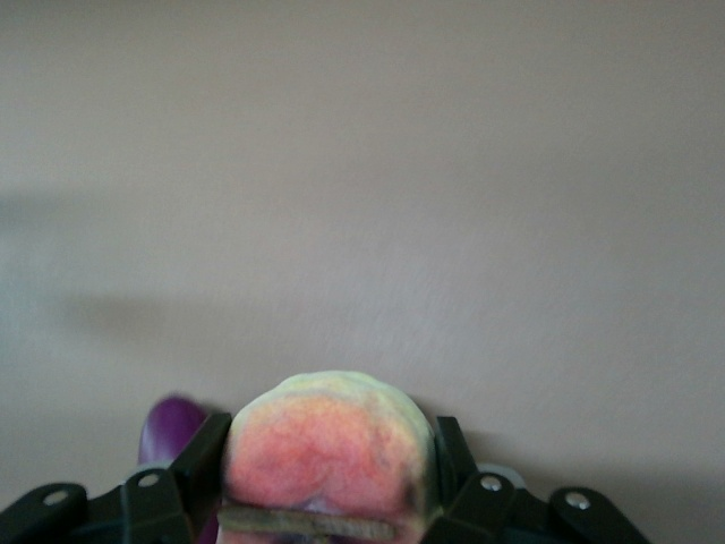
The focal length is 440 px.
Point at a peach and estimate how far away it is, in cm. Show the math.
Position in the image: (335, 442)
Opposite edges: (233, 422), (436, 472)
Apparent size = √((436 − 233)² + (472 − 422)²) = 209 px
Physical size ≈ 6.5 cm
Distance = focal length × physical size / apparent size = 440 × 6.5 / 209 = 13.7 cm
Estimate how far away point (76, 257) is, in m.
0.27
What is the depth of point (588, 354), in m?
0.18
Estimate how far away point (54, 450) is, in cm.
23.9
